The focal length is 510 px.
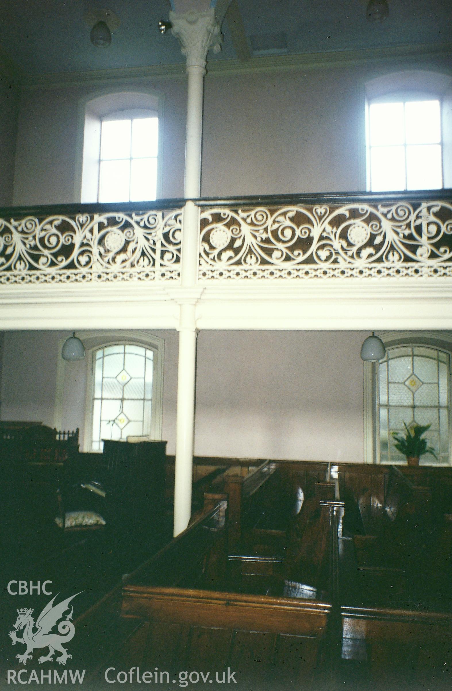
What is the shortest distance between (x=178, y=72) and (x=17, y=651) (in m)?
8.19

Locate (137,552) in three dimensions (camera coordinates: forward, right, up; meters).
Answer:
(5.42, -0.94, -2.20)

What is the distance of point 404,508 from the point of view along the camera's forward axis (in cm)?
392

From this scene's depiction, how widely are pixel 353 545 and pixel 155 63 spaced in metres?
7.85

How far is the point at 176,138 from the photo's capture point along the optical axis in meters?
8.34

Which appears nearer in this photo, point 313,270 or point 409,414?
point 313,270

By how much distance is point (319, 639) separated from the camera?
2.00 m

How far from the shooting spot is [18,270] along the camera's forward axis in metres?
5.21

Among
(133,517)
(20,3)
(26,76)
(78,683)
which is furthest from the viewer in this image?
(26,76)

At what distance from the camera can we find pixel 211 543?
3570mm

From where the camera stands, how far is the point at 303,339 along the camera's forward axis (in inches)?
313

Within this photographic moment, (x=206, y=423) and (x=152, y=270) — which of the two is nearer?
(x=152, y=270)

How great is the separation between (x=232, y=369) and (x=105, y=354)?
2.28 meters

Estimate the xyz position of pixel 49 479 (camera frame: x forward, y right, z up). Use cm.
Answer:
(497, -172, -131)

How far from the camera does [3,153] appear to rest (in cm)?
849

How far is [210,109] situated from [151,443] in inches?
216

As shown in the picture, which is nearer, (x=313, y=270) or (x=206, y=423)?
(x=313, y=270)

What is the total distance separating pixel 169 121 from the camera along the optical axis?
8383 millimetres

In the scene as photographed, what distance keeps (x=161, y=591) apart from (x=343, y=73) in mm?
8174

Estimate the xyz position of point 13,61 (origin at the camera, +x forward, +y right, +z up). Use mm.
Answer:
(8297, -3455, 4621)

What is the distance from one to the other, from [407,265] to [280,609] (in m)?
3.44

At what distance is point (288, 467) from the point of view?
6926 millimetres

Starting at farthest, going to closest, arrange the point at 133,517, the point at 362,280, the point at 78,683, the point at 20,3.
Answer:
1. the point at 20,3
2. the point at 133,517
3. the point at 362,280
4. the point at 78,683
